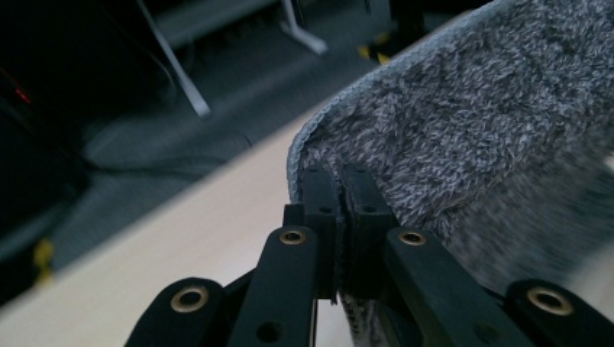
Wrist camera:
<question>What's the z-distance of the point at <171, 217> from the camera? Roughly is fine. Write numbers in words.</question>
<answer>Thirty-seven centimetres.</answer>
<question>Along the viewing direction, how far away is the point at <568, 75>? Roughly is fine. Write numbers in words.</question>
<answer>Twenty centimetres.</answer>
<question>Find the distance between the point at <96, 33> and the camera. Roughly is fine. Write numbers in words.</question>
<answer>One hundred thirty-nine centimetres.</answer>
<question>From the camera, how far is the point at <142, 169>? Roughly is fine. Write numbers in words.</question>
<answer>One hundred forty-four centimetres.</answer>
